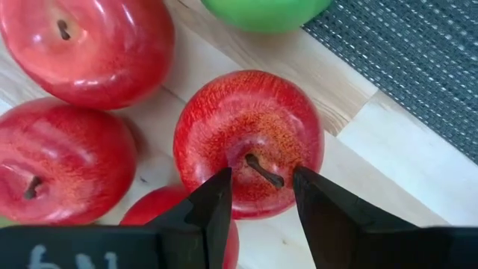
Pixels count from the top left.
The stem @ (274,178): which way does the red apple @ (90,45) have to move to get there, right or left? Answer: Right.
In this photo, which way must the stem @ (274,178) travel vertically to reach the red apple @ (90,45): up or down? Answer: Up.
